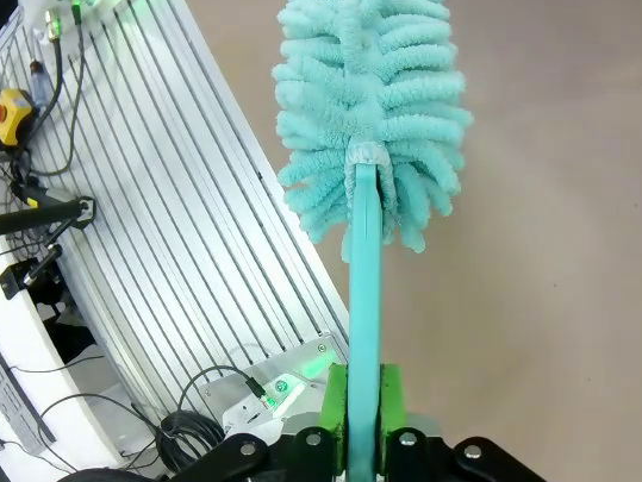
the teal handle at (365, 277) distance from pixel (437, 330)	27.1 cm
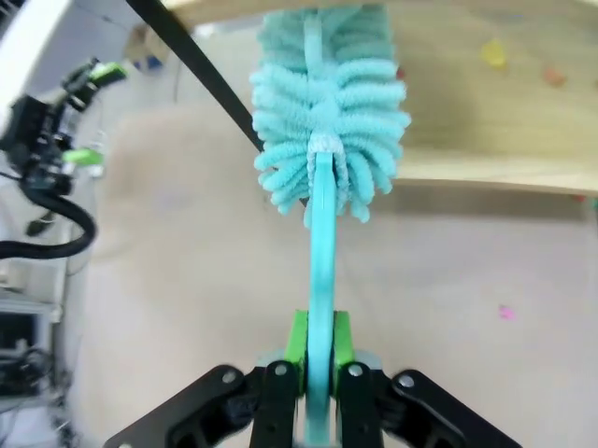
pixel (309, 406) distance from the duster at (327, 103)	11.3 cm
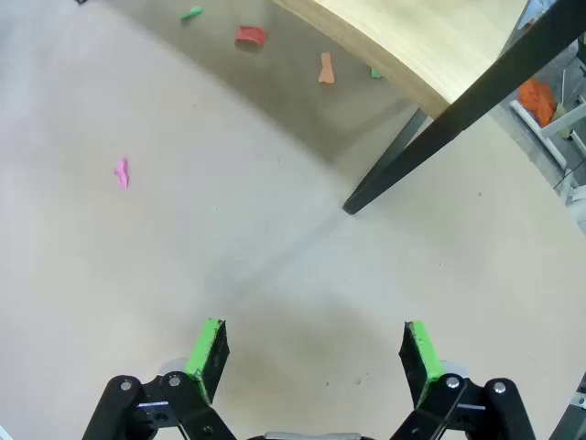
the pink scrap at (121, 171) distance from pixel (122, 104)	6.8 cm
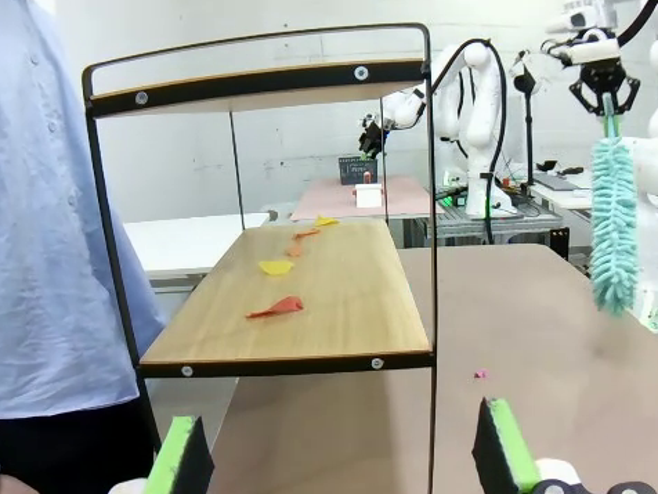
pixel (339, 227) distance from the shelf at (315, 305)	26.4 cm
